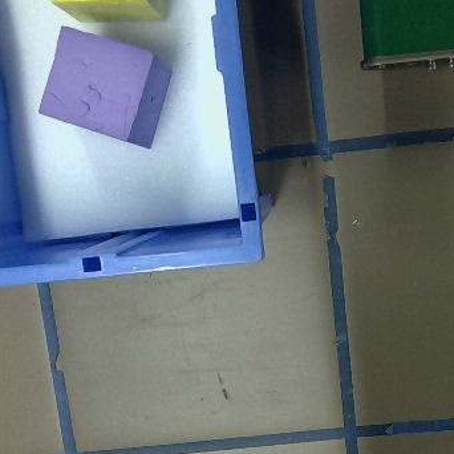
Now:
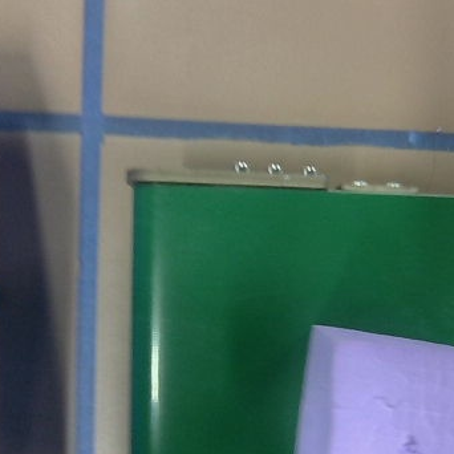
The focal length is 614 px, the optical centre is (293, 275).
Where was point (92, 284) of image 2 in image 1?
out of view
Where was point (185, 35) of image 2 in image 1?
out of view
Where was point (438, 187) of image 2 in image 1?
out of view
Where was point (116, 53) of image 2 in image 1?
out of view
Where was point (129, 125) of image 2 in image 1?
out of view
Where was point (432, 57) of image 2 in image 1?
out of view
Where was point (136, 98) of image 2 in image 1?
out of view
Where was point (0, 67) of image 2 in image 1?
out of view
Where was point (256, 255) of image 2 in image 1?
out of view
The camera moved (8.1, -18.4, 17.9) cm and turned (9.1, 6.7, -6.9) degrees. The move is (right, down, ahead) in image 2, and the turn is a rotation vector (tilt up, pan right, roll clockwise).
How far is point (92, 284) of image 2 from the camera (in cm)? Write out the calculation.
In image 1: out of view, so can't triangulate
Estimated depth: about 31.1 cm
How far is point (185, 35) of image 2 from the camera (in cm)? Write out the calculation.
In image 1: out of view, so can't triangulate
Estimated depth: about 31.2 cm
